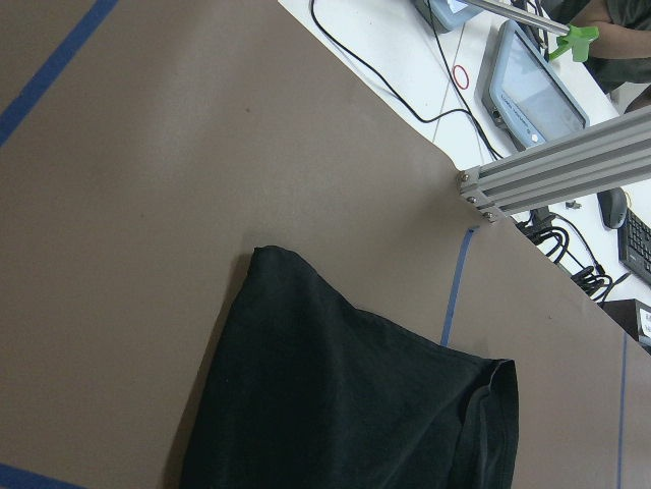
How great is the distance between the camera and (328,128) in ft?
1.405

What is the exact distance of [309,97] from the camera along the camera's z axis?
42.2 cm

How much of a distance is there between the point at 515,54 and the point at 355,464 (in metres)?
0.787

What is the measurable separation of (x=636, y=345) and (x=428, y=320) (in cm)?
50.4

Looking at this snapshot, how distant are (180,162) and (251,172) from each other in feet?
0.188

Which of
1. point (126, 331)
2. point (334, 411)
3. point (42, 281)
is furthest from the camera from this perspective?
point (334, 411)

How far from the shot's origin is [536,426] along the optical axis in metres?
0.547

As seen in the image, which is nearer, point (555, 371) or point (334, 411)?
point (334, 411)

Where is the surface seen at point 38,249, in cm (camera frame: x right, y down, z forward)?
(-16.5, 0.1, 27.1)

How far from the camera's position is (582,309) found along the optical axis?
668 millimetres

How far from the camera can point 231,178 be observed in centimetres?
35.8

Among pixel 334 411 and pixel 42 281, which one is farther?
pixel 334 411

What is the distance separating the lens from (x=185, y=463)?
0.299 meters

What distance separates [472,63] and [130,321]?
2.405 feet

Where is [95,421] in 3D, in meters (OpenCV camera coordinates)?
(-0.133, 0.100, 0.273)

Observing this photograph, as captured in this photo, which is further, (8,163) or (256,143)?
(256,143)

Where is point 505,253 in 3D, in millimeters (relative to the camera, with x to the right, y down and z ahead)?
(216, 7, 571)

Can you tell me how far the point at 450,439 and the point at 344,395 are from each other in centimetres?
13.9

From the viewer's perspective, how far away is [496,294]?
54.6 cm

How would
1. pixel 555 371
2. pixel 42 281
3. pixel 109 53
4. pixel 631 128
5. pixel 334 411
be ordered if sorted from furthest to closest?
pixel 555 371 > pixel 631 128 > pixel 334 411 > pixel 109 53 > pixel 42 281

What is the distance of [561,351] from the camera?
0.613 meters

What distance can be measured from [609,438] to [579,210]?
1.570 ft

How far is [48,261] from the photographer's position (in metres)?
0.273
